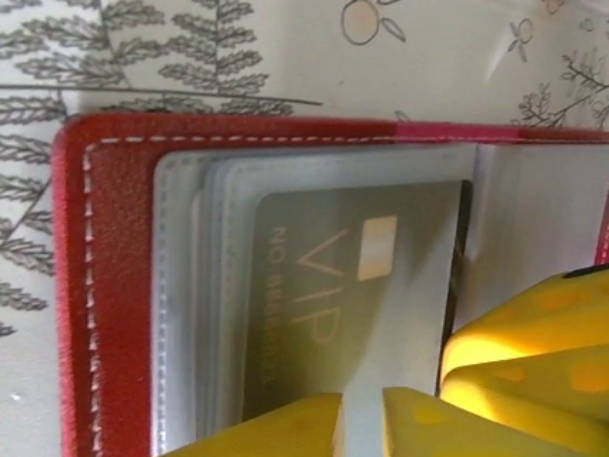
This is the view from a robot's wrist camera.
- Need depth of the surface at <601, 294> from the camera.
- ~11.7 centimeters.
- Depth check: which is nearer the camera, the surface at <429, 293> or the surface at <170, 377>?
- The surface at <170, 377>.
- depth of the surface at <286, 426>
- ~7.9 centimeters.
